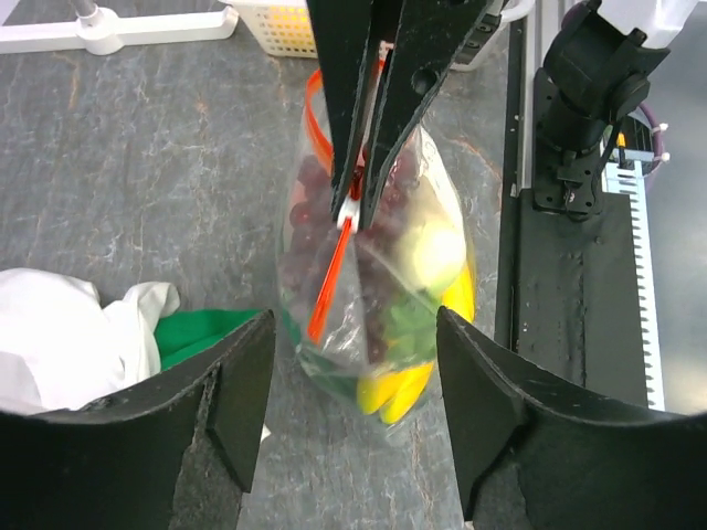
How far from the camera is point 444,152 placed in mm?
490

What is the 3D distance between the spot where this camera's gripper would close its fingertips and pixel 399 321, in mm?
77

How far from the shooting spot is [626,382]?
381 millimetres

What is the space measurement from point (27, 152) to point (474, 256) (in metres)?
0.536

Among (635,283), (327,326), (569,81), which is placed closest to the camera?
(327,326)

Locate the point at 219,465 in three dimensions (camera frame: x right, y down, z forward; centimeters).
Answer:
(-2.9, 4.2, 9.0)

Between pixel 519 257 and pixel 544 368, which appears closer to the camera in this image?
pixel 544 368

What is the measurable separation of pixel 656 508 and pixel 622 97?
16.28 inches

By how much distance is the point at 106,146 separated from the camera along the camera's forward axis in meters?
0.514

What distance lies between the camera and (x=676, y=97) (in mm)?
508

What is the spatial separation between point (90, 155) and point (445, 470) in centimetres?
51.8

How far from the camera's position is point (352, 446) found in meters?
0.372

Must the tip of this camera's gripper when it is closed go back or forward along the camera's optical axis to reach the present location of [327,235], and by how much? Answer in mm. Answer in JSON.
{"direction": "forward", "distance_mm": 72}

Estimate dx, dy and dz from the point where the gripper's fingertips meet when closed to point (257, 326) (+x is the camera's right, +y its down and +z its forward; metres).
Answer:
(-0.028, -0.001, -0.022)

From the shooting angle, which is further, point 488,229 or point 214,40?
point 214,40

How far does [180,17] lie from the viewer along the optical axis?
571mm

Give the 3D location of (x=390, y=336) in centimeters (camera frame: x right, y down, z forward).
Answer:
(1.5, 3.5, 21.9)

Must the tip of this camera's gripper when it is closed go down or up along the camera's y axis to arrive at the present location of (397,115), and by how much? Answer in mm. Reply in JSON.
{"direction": "up", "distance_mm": 70}

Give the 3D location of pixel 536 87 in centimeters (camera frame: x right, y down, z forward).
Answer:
(21.0, -21.2, 51.1)

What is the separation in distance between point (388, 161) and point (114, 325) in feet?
1.059

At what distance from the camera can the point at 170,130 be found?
51.9 cm

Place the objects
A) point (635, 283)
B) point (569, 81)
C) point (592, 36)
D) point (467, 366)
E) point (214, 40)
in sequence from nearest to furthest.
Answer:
1. point (467, 366)
2. point (592, 36)
3. point (569, 81)
4. point (635, 283)
5. point (214, 40)

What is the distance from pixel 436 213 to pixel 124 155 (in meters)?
0.427

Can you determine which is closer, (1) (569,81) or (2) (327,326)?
(2) (327,326)

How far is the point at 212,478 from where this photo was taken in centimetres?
8.6

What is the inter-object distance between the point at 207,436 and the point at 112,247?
1.464 ft

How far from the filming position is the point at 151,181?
0.490 m
